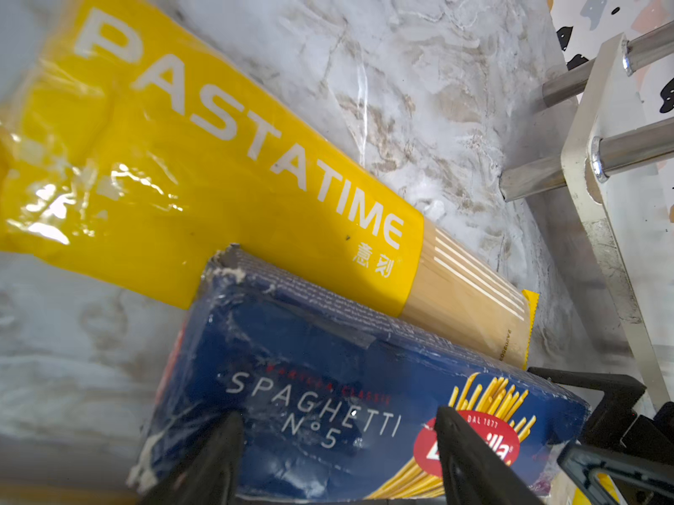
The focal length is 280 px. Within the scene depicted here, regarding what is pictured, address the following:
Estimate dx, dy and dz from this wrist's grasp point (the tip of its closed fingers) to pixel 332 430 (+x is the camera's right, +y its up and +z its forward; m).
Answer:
(-0.001, -0.005, 0.008)

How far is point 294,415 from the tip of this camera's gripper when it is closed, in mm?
15

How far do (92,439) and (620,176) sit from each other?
14.22 inches

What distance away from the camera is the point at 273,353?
0.279 ft

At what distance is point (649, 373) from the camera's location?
275 millimetres

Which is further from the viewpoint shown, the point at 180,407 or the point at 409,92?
the point at 409,92

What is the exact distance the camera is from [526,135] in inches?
11.54

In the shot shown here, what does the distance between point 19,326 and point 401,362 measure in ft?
0.413

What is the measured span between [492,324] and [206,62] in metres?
0.196

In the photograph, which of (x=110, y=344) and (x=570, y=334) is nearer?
(x=110, y=344)

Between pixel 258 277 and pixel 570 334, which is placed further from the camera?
pixel 570 334

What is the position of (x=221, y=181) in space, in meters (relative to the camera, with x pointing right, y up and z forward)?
(-0.039, 0.022, 0.097)

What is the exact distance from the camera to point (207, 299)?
0.078 m

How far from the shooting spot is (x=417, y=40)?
0.680 feet

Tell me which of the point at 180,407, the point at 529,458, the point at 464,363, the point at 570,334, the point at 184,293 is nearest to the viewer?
the point at 180,407

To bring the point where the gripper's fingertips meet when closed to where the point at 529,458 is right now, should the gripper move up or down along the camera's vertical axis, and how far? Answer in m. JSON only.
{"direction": "down", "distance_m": 0.058}

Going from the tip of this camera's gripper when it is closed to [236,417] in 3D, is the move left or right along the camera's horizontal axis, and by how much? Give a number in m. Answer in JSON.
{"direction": "left", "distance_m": 0.029}

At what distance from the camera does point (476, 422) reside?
0.442ft

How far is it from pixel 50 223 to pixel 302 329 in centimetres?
7.4

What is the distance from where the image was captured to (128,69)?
0.281 feet

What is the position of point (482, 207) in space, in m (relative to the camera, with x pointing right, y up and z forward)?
(0.120, 0.034, 0.236)

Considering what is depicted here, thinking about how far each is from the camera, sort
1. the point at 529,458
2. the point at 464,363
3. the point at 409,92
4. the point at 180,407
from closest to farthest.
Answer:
the point at 180,407 < the point at 464,363 < the point at 529,458 < the point at 409,92

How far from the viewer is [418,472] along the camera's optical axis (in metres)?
0.121

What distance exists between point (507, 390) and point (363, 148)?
0.147 metres

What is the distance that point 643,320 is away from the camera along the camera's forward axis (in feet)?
0.793

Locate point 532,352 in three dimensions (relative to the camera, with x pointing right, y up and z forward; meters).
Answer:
(0.185, -0.088, 0.263)

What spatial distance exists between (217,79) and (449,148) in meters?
0.174
